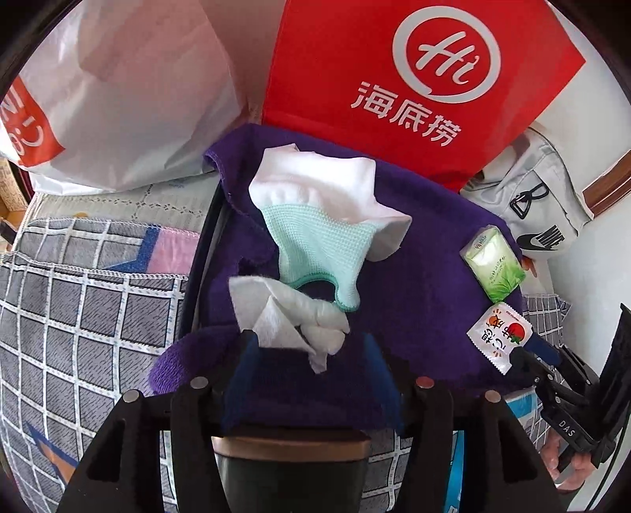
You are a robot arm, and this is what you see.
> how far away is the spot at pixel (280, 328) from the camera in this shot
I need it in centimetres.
13.9 cm.
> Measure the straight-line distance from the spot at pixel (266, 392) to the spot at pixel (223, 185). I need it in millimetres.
135 mm.
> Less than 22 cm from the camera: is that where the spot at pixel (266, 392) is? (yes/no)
Yes.
